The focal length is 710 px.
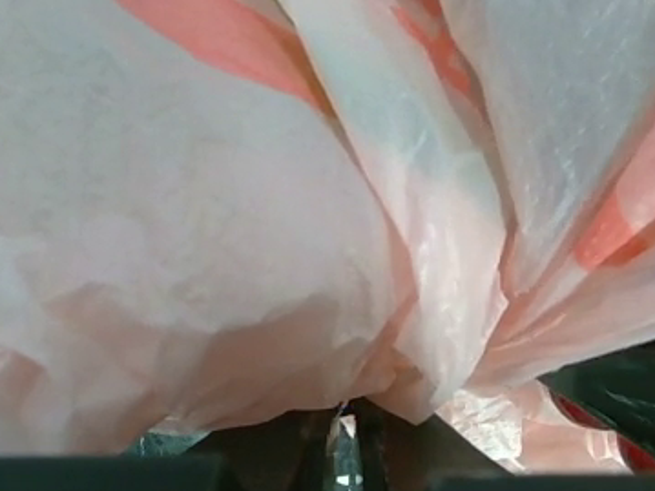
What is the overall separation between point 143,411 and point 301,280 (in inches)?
1.17

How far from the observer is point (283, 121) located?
0.100 m

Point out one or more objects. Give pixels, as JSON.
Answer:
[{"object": "bag", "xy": [373, 183]}]

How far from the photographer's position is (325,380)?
0.347 ft

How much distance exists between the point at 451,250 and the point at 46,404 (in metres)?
0.061

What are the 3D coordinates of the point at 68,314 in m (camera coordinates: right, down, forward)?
(-0.036, 0.010, 0.101)

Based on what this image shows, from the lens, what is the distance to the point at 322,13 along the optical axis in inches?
3.65

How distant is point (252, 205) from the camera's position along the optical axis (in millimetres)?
100

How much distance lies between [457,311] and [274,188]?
32 mm

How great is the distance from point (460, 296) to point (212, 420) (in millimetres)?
40

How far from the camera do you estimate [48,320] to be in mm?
100

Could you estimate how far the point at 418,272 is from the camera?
4.02 inches

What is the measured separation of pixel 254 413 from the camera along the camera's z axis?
104 millimetres

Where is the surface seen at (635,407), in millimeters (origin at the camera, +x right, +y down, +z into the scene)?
(53, 28, 118)

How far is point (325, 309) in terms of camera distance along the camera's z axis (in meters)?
0.103
